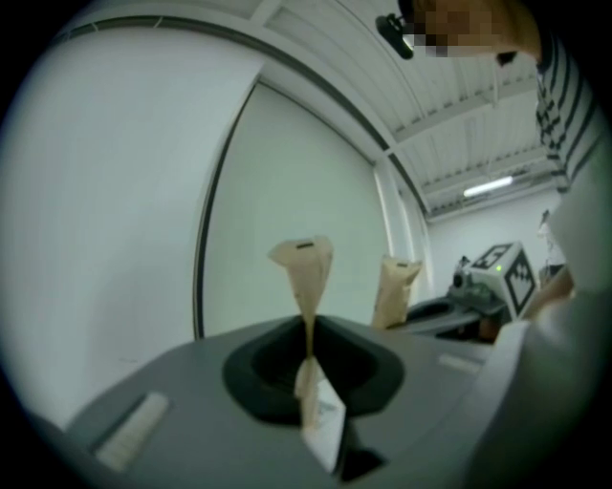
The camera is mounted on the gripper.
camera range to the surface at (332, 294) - 67.8 centimeters.
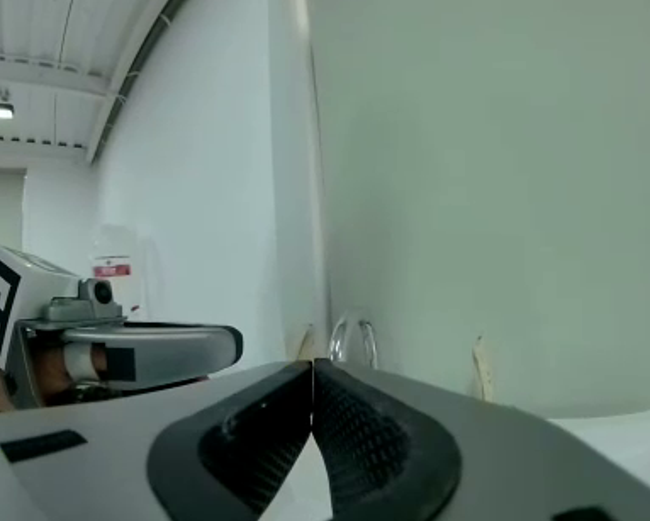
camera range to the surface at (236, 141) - 65.8 centimeters.
